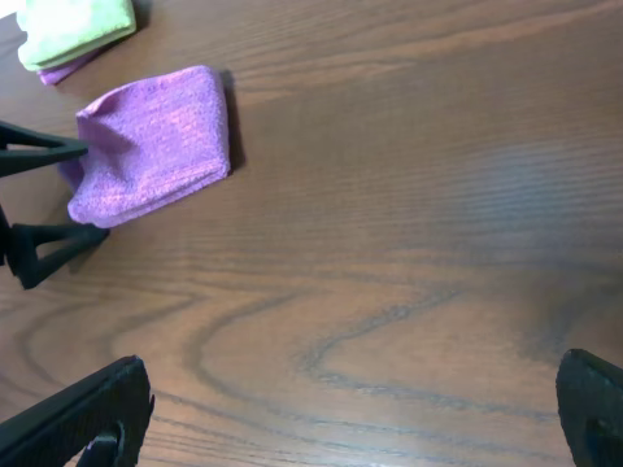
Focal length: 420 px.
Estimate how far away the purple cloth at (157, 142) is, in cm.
37.6
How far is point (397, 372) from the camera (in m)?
0.243
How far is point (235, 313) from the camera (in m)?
0.304
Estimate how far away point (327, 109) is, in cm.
34.2
